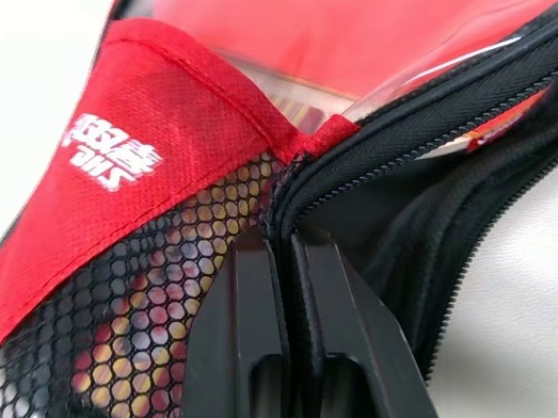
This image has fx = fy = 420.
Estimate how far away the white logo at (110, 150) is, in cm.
10.9
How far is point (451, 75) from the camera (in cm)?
8.3
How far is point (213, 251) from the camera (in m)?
0.099
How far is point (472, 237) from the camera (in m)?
0.118
